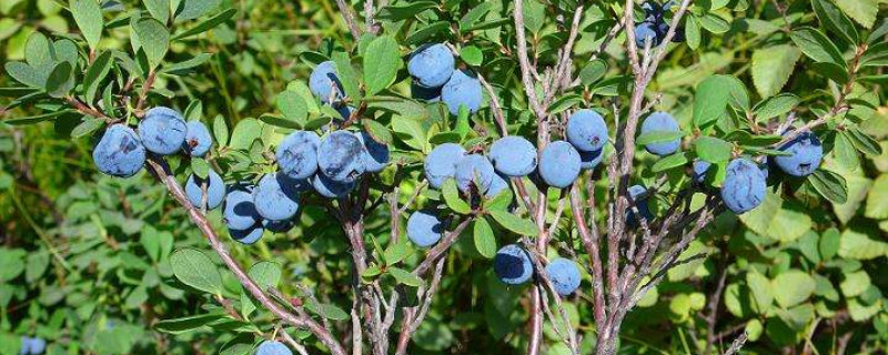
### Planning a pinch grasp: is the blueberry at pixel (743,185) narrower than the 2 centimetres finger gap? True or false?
true

